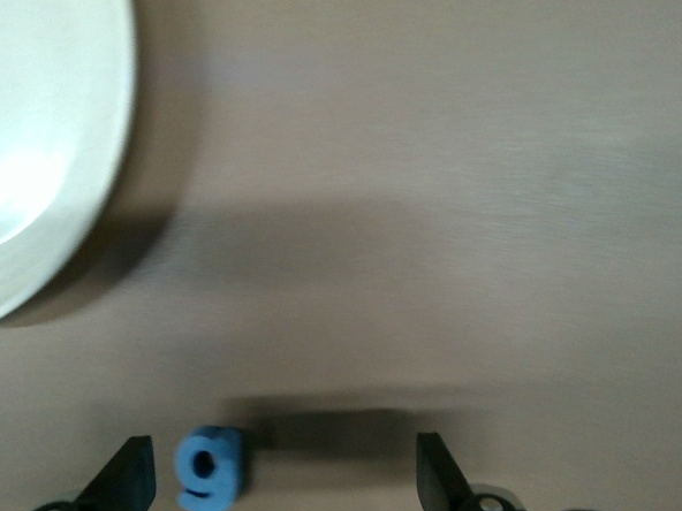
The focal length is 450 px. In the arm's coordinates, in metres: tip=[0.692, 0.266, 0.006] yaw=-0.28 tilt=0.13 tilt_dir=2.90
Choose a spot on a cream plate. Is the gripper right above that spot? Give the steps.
Cream plate: pixel (40, 71)
Where the gripper would land: (289, 430)
Gap right in the image ≈ -0.085 m
Gap up in the image ≈ 0.134 m
Image right, in the arm's axes = (cos(yaw), sin(yaw)) = (cos(-0.28), sin(-0.28)) = (0.961, -0.276)
Image up, in the arm's axes = (-sin(yaw), cos(yaw)) = (0.276, 0.961)
Move = gap right × image right + gap up × image up = -0.085 × (0.961, -0.276) + 0.134 × (0.276, 0.961) = (-0.045, 0.152) m
New position = tip + move = (0.692, 0.266) + (-0.045, 0.152) = (0.647, 0.418) m
Distance to move = √((-0.045)² + 0.152²) = 0.159 m
Lined up (within 0.02 m)? 0.159 ≥ 0.02, so no
